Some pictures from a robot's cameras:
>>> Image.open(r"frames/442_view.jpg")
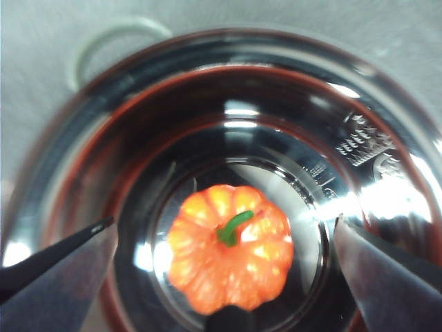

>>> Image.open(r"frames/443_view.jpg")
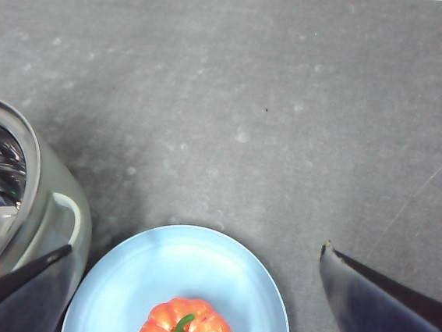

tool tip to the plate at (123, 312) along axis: 16cm
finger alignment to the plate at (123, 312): left by 7cm, then down by 17cm
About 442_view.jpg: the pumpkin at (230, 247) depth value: 17cm
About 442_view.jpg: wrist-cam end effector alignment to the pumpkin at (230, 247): right by 0cm, then down by 3cm
